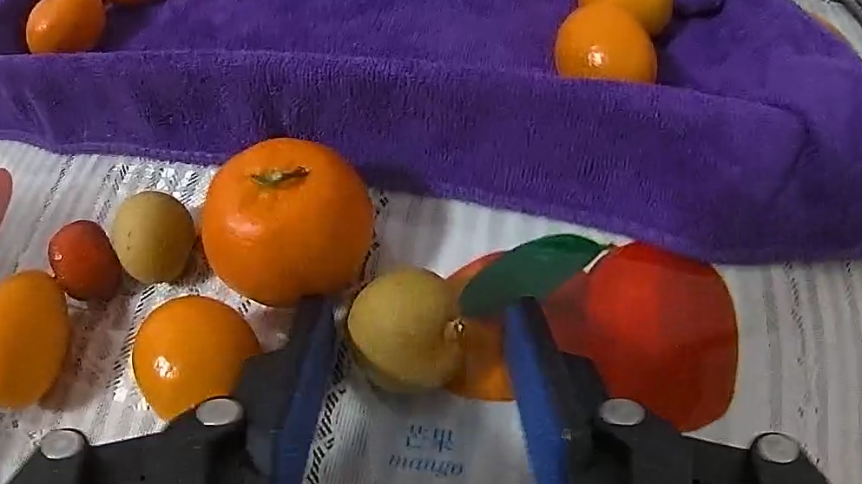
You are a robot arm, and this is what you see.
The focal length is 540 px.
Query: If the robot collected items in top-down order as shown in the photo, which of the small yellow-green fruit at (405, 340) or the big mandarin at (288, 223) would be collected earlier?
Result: the big mandarin
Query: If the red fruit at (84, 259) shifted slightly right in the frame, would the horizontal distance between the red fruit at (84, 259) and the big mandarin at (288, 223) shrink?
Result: yes
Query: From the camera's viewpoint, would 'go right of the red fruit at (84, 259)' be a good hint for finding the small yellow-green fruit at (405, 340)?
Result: yes
